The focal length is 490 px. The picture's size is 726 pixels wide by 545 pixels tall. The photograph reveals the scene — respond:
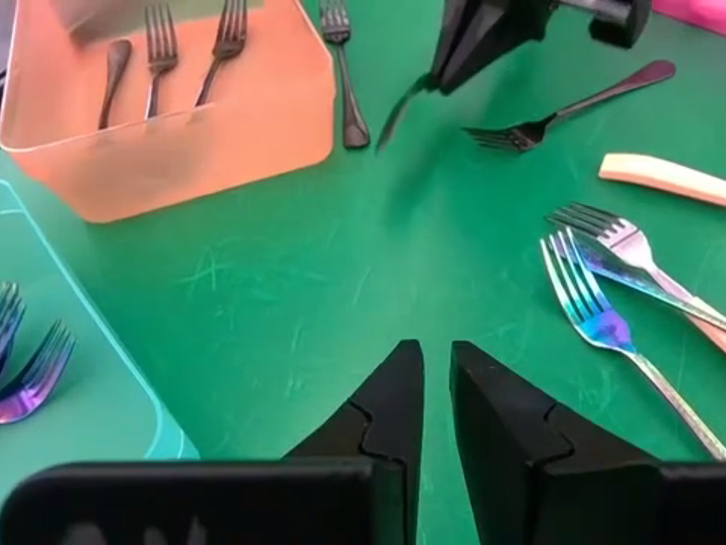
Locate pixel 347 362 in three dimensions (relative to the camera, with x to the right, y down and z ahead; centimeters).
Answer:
(-0.8, 4.5, 24.6)

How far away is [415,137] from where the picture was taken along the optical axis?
345 mm

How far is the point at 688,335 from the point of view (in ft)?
0.785

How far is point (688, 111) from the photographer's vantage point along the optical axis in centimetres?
34.2

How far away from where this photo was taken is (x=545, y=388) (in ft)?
0.753

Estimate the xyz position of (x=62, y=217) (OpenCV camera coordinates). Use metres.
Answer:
(-0.192, -0.035, 0.323)

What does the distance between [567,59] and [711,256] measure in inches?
8.15

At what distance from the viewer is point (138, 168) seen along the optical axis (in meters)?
0.287

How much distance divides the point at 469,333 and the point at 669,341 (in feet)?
0.332

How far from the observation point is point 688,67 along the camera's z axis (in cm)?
37.3

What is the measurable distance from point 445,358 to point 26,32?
353mm

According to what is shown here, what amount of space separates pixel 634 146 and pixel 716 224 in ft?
0.253

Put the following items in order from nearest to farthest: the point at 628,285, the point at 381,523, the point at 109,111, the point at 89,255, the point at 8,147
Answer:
the point at 381,523
the point at 628,285
the point at 8,147
the point at 89,255
the point at 109,111

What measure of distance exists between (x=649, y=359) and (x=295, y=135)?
0.236 metres

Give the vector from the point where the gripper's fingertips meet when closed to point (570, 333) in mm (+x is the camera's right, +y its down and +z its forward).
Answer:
(91, 11, 137)

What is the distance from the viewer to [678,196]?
0.295 metres

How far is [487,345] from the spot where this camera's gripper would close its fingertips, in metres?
0.146

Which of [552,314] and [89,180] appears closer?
[552,314]

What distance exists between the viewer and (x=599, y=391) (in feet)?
0.743

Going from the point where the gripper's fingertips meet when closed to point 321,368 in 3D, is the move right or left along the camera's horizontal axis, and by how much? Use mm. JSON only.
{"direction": "left", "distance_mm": 37}

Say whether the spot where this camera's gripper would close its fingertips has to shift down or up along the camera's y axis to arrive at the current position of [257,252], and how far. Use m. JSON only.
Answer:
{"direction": "up", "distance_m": 0.032}

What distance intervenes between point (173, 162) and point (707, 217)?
0.320 m

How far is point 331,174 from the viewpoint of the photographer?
1.078 feet

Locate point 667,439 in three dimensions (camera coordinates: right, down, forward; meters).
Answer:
(0.137, 0.075, 0.210)

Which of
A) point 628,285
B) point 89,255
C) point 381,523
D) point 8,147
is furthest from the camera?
point 89,255

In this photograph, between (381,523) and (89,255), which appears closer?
(381,523)
